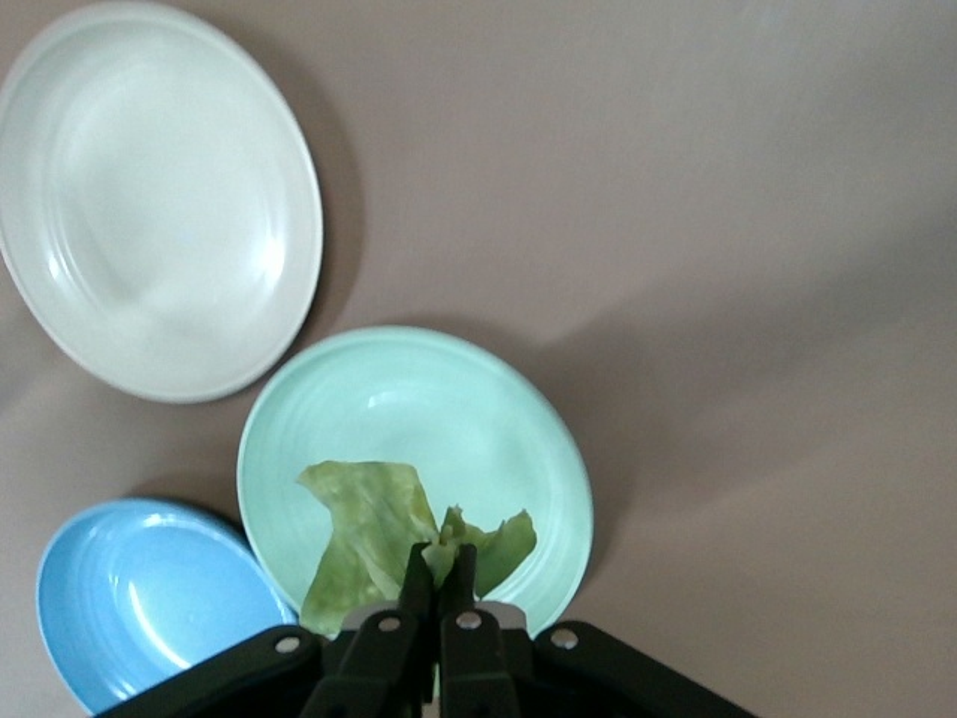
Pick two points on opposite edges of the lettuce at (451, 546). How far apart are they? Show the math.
Real size ≈ 6.3 cm
Endpoints: (325, 548), (535, 546)
Size in the image = sqrt((535 - 325)^2 + (548 - 546)^2) = 210 px
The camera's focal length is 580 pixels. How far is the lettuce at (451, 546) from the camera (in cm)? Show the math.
Distance from the camera = focal length * real size / size in the image = 580 * 6.3 / 210 = 17.4 cm
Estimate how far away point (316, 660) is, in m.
0.109
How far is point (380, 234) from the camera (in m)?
0.296
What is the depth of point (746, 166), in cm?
25.4
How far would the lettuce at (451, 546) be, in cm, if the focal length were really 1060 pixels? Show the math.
Distance from the camera = focal length * real size / size in the image = 1060 * 6.3 / 210 = 31.8 cm
